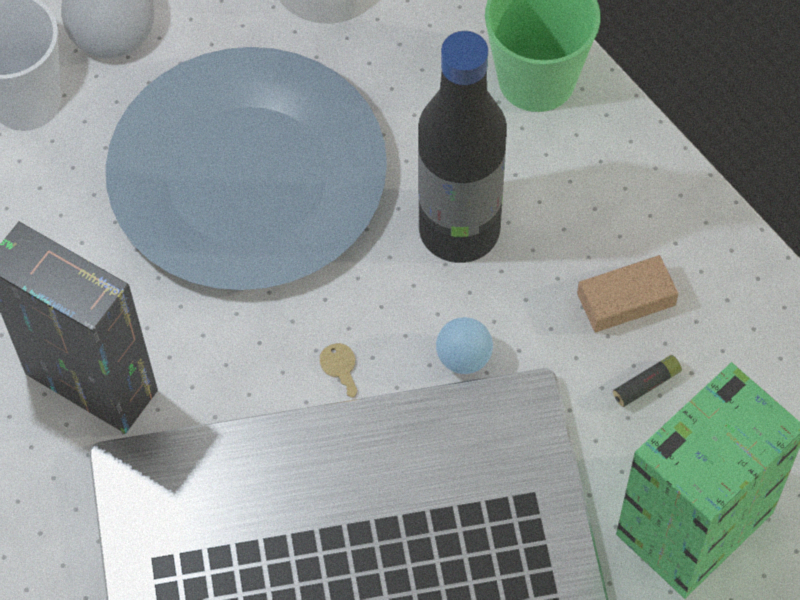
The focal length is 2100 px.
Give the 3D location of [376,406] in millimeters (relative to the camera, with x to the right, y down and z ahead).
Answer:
(-16, 74, 1458)

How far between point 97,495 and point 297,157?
30.0 centimetres

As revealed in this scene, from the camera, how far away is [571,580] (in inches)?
55.08

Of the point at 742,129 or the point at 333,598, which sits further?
the point at 742,129

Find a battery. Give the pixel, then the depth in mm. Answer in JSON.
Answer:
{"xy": [647, 380], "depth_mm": 1462}

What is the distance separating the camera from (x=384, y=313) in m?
1.50

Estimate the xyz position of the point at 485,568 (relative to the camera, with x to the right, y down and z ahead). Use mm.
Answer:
(57, 179, 1402)

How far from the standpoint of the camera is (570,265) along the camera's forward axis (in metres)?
1.52

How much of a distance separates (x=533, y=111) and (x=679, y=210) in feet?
0.44

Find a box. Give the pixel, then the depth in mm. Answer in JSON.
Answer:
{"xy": [627, 293], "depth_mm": 1486}

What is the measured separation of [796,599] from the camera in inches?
55.27

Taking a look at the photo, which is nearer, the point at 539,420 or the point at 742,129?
the point at 539,420

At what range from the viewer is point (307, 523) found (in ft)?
4.66

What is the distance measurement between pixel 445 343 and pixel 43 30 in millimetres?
381

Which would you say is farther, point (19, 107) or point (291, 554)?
point (19, 107)

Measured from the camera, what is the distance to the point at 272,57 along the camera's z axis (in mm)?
1582

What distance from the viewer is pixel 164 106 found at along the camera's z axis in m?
1.57

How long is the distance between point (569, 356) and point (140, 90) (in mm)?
387

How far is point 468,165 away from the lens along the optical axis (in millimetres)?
1398
